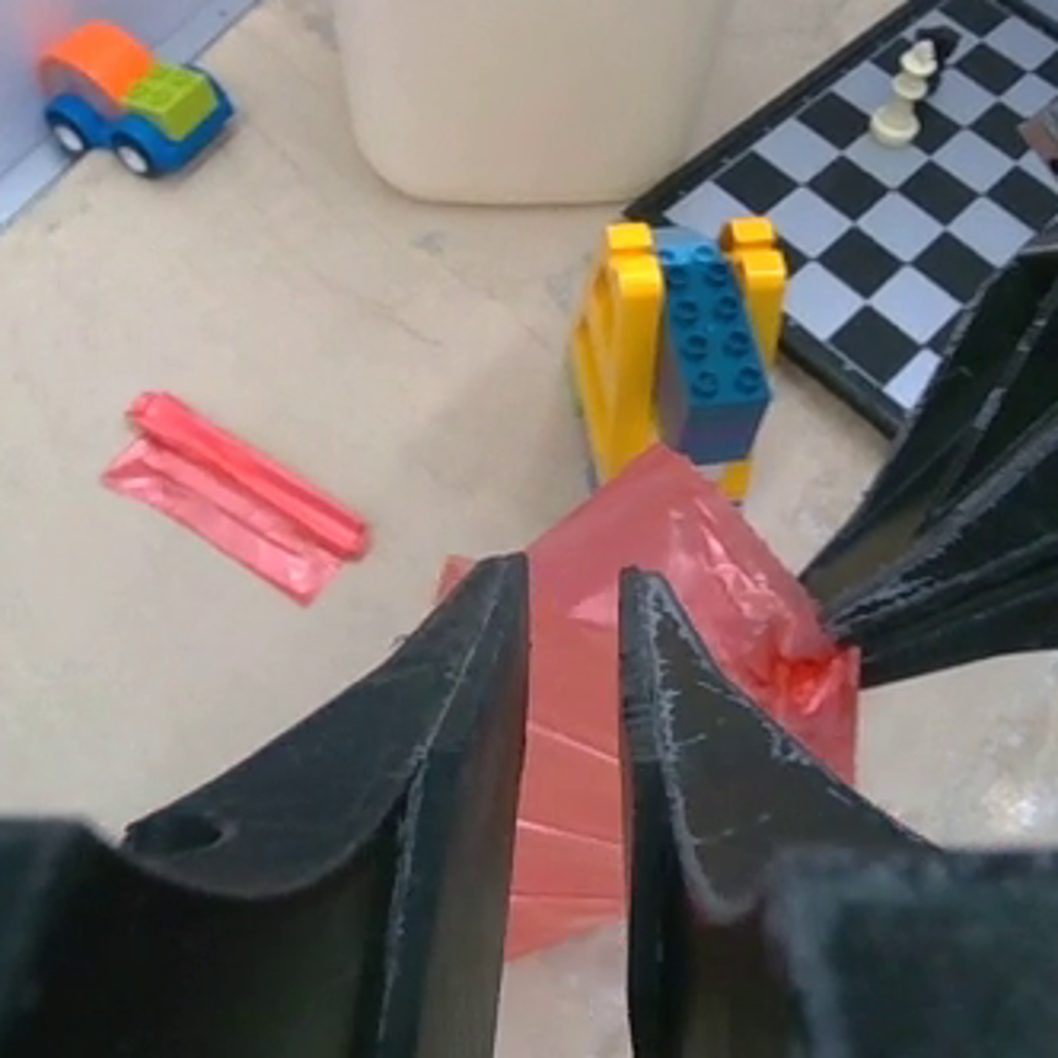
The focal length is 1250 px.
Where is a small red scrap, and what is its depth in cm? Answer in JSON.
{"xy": [189, 470], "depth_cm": 55.2}
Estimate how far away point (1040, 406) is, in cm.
18.5
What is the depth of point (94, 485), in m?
0.546
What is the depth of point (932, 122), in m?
0.704
